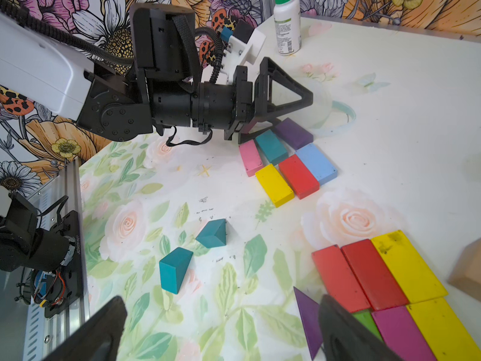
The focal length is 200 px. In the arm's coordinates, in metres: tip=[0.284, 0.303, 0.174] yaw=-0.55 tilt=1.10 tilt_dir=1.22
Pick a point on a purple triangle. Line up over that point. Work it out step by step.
Purple triangle: pixel (309, 319)
Spot straight below the gripper: (277, 323)
Gap right in the image ~ 0.034 m
Gap up in the image ~ 0.002 m
Image right, in the arm's axes = (cos(yaw), sin(yaw)) = (cos(-0.55), sin(-0.55)) = (0.853, -0.523)
Image up, in the arm's axes = (-sin(yaw), cos(yaw)) = (0.523, 0.853)
Move = gap right * image right + gap up * image up = 0.034 * (0.853, -0.523) + 0.002 * (0.523, 0.853) = (0.030, -0.016) m
Goal = tip + move = (0.284, 0.303) + (0.030, -0.016) = (0.314, 0.287) m
Distance to move = sqrt(0.030**2 + (-0.016)**2) = 0.034 m
Lined up already (within 0.02 m)? 0.034 >= 0.02, so no
